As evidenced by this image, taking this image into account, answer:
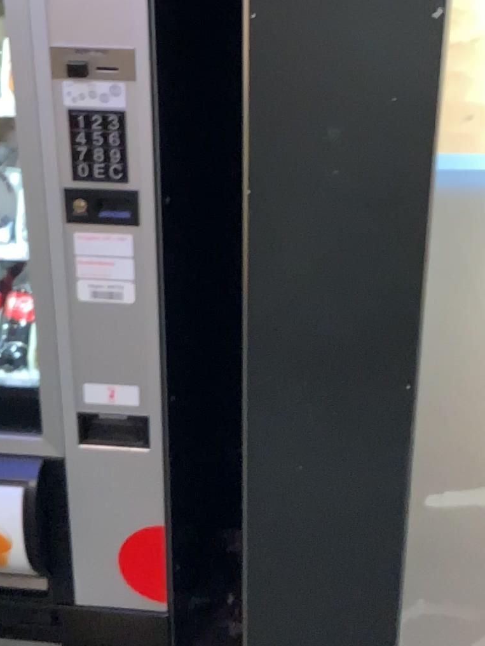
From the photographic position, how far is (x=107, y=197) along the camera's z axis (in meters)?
1.62

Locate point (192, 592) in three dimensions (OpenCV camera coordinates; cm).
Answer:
(-10, 57, 219)

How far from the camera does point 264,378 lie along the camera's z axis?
1439 mm

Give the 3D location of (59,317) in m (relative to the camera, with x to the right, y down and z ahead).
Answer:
(-0.31, -0.01, 1.72)

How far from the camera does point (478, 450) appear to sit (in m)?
2.77

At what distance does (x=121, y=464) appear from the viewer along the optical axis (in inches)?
73.2

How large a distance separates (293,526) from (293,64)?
2.29 feet

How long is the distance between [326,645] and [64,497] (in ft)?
1.77

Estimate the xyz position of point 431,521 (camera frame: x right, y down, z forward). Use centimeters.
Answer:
(45, 48, 249)

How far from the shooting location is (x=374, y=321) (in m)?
1.40

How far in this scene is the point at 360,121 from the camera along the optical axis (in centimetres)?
127

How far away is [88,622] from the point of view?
2.06m

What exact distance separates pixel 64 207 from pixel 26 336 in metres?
0.41

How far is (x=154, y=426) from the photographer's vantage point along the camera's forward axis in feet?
6.16

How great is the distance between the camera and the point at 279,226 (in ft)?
4.39
